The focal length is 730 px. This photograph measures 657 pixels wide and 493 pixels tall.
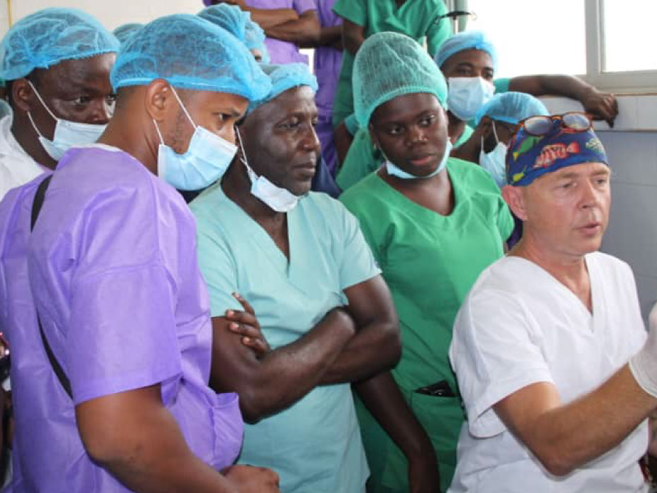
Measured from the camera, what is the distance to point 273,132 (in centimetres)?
197

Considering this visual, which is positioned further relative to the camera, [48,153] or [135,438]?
[48,153]

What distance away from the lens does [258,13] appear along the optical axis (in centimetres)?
376

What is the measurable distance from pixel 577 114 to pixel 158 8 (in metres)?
4.58

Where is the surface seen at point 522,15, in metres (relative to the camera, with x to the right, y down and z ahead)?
(1.09, -1.30, 4.23)

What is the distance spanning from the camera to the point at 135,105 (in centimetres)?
134

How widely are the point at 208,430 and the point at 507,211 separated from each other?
1.47 m

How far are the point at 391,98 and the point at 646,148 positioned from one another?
137cm

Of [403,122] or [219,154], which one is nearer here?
[219,154]

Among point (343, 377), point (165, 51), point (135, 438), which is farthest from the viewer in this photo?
point (343, 377)

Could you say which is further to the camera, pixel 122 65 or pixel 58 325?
pixel 122 65

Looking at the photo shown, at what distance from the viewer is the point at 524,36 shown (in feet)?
13.9

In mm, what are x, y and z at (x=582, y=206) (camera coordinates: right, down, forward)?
(542, -85, 1623)

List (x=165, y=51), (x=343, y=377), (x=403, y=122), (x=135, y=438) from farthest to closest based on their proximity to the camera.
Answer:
(x=403, y=122)
(x=343, y=377)
(x=165, y=51)
(x=135, y=438)

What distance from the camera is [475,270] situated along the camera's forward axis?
7.13 feet

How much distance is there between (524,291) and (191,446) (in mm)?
760

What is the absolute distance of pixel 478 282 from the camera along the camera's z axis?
1.63 metres

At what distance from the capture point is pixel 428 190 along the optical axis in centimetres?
231

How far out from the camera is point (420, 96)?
7.77ft

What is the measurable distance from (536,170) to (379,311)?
0.55 meters

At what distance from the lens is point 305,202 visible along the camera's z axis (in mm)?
2032

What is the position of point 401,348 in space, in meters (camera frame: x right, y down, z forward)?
(0.19, 0.27, 1.96)

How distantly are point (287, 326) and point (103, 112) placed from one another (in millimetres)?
926
